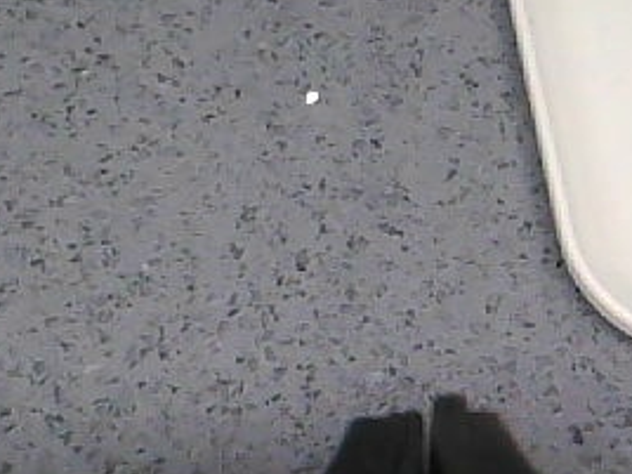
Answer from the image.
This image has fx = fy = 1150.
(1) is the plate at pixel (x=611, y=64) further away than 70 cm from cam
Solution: No
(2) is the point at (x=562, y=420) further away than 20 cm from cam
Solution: Yes
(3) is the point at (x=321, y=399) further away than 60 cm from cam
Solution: No
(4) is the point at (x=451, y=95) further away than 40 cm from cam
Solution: No
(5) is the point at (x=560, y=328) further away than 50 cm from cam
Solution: No
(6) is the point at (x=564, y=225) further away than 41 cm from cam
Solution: No
